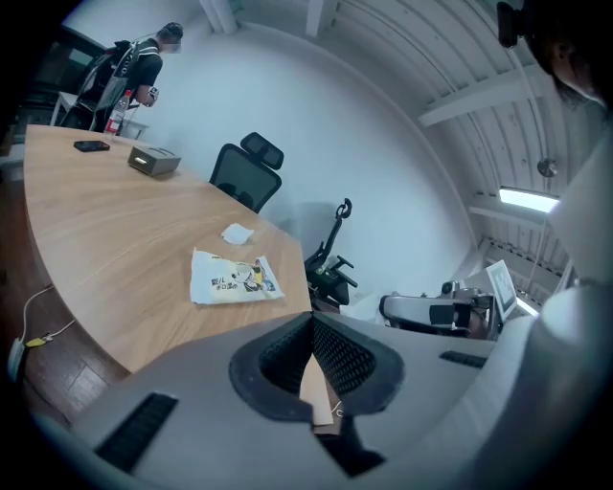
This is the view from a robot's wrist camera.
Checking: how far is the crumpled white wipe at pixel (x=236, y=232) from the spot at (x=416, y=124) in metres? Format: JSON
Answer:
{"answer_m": 2.37}
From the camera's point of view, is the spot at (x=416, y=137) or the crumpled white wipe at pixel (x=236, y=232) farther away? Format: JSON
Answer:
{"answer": "spot at (x=416, y=137)"}
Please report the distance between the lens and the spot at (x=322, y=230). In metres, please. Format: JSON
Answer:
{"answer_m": 1.67}
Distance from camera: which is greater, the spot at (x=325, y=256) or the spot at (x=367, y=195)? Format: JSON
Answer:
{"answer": "spot at (x=367, y=195)"}
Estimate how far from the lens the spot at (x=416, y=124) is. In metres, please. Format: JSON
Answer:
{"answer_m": 1.29}
